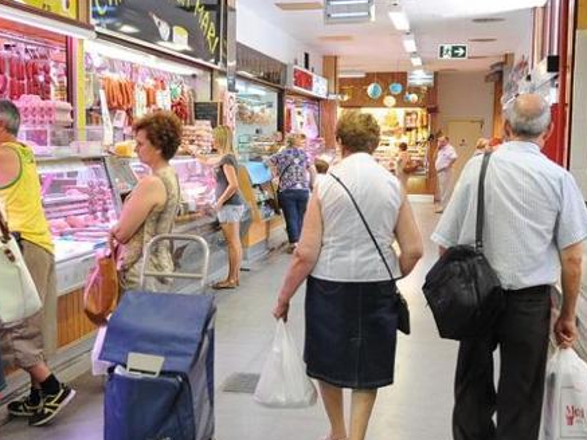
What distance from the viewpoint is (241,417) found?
4601mm

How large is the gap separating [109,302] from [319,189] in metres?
1.25

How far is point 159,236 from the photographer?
3858 mm

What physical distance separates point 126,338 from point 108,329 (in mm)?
99

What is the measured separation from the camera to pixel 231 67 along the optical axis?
10995 millimetres

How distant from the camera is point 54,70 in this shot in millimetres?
6286

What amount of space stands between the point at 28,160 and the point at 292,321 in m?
3.34

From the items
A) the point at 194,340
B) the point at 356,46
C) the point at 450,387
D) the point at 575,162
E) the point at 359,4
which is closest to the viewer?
the point at 194,340

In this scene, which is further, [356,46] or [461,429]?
[356,46]

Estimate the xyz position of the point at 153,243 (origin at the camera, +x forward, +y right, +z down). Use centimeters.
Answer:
(385, -64, 11)

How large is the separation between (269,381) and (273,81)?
10.6 metres

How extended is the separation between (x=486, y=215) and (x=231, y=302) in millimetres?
4799

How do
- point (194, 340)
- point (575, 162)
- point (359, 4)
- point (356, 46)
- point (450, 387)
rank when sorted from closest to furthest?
point (194, 340) < point (450, 387) < point (575, 162) < point (359, 4) < point (356, 46)

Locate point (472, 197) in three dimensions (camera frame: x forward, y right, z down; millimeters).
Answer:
(3374, 694, -85)

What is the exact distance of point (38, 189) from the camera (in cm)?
431

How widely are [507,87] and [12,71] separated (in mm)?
14443

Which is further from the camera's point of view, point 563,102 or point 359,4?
point 359,4

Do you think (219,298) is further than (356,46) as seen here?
No

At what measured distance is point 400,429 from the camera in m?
4.47

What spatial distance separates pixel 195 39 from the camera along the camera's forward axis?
9539 mm

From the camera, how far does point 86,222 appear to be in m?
5.96

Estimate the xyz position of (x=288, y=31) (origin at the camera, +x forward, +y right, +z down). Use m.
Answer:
(15.37, -0.11, -3.40)

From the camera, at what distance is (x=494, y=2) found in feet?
40.2
